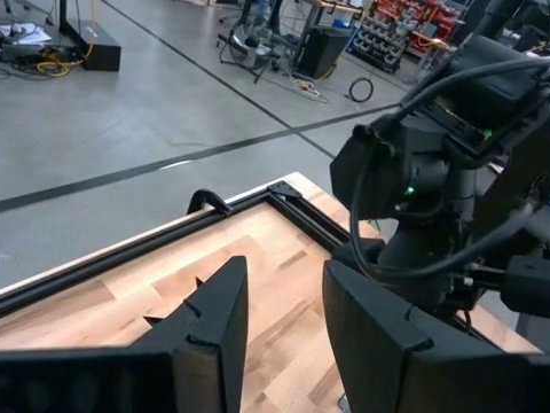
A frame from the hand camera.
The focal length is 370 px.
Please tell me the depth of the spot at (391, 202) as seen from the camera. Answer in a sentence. The camera is separated from the spot at (391, 202) by 10.5 inches.
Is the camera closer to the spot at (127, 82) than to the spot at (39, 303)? No.
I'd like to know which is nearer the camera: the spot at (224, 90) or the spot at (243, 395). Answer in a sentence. Of the spot at (224, 90) and the spot at (243, 395), the lower depth value goes to the spot at (243, 395).
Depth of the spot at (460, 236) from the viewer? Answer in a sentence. Measured from the camera, the spot at (460, 236) is 12.1 inches away.
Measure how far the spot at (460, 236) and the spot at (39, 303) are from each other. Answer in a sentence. The vector from the spot at (460, 236) to the spot at (39, 303) has a length of 19.2 inches.
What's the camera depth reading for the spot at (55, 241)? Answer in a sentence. The spot at (55, 241) is at a depth of 61.0 inches.
